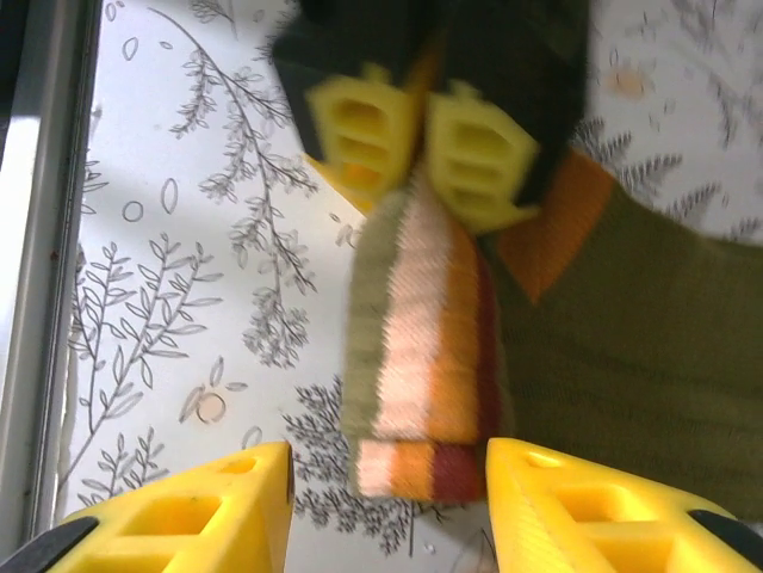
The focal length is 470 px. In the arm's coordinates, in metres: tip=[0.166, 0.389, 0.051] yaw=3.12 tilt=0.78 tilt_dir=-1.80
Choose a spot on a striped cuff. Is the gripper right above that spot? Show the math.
Striped cuff: at (423, 359)
Going straight down, the gripper lands at: (386, 463)
Offset right in the picture ≈ 0.007 m
Offset up in the picture ≈ 0.021 m
Picture right, in the arm's axes = (cos(yaw), sin(yaw)) = (cos(3.12), sin(3.12)) = (-1.000, 0.022)
Picture up, in the arm's axes = (-sin(yaw), cos(yaw)) = (-0.022, -1.000)
Move = offset right · picture right + offset up · picture up = 0.007 · (-1.000, 0.022) + 0.021 · (-0.022, -1.000) = (-0.007, -0.021) m
Goal = tip + move = (0.166, 0.389) + (-0.007, -0.021) = (0.159, 0.368) m
Length of the move = √((-0.007)² + (-0.021)²) = 0.022 m
Lined up (within 0.02 m)? 0.022 ≥ 0.02, so no
